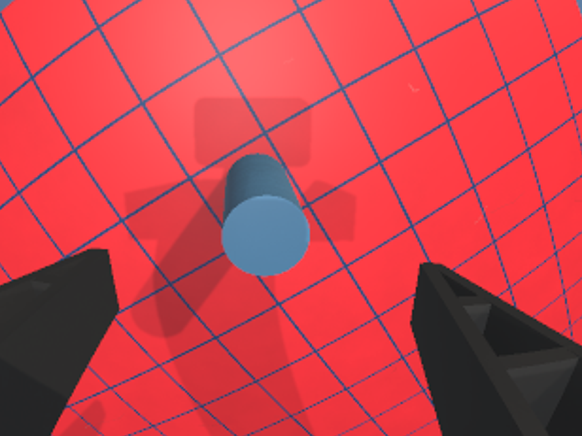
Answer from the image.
**Question:** Find the distance between the cylinder near (x=263, y=218) and the camera. No need to be exact.
**Answer:** 184 millimetres

**Question:** What's the 3D distance the surface at (x=513, y=231) to the cylinder near (x=263, y=218)? No need to be exact.
**Answer:** 227 millimetres

**Question:** i need the depth for the surface at (x=295, y=2)
No need to be exact.
**Answer:** 225 millimetres

**Question:** Estimate, in the real 3D scene, the distance from the surface at (x=373, y=168) to the surface at (x=129, y=80). No need to be exact.
**Answer:** 166 millimetres

